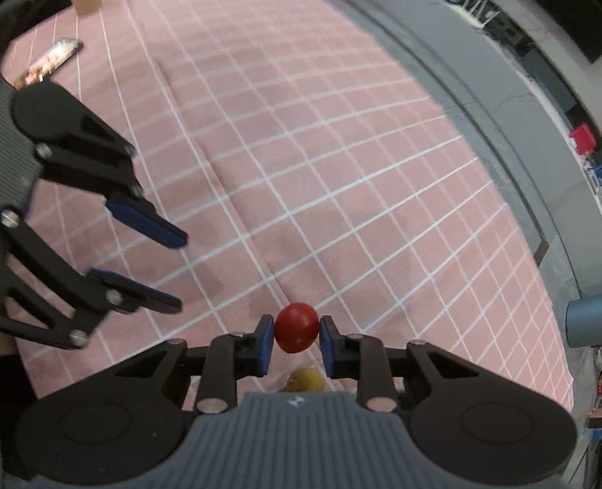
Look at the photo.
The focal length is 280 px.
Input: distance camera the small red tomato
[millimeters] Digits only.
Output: 142
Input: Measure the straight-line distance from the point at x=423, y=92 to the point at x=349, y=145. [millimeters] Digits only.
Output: 200
